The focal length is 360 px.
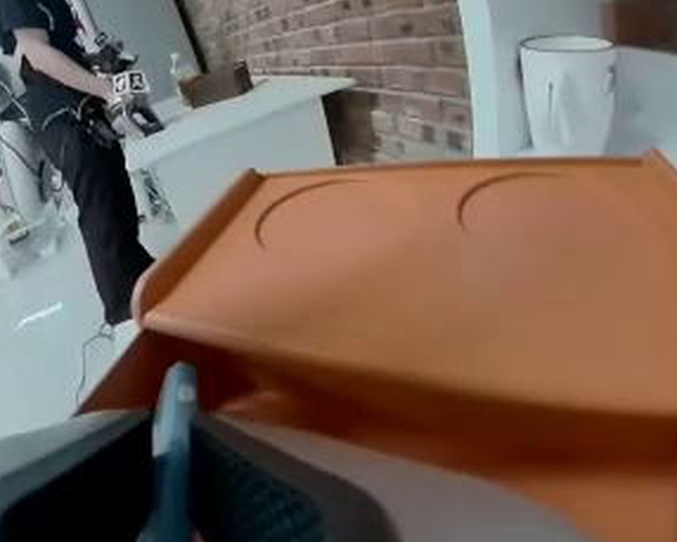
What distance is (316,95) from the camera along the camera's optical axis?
870 mm

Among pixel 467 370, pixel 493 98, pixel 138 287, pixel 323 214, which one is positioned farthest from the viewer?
pixel 493 98

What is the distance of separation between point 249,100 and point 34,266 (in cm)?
215.8

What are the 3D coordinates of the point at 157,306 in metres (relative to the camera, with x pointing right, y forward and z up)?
(-0.080, 0.148, -0.018)

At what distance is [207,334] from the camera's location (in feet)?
0.45

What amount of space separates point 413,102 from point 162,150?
0.59 metres

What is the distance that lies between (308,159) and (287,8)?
0.51 metres

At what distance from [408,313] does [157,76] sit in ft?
7.31

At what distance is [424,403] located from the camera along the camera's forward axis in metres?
0.12

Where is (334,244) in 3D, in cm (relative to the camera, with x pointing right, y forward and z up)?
(-0.1, 17.2, 1.2)

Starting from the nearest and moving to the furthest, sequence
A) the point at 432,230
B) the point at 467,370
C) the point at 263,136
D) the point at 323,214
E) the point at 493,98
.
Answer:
the point at 467,370 → the point at 432,230 → the point at 323,214 → the point at 493,98 → the point at 263,136

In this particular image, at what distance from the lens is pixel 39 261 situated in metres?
1.95

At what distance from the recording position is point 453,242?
0.16 meters

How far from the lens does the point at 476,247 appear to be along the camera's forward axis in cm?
15.8

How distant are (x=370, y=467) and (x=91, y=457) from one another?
0.06 m

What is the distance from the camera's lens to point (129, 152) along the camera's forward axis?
31.49 inches

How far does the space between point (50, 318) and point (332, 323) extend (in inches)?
79.31

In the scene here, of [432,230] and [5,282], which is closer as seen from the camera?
[432,230]

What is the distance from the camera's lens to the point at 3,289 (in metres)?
1.70

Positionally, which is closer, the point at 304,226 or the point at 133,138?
the point at 304,226

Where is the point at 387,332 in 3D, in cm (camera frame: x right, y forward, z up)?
(1.7, 13.1, -2.1)

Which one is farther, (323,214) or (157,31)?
(157,31)

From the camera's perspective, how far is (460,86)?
68.0 cm
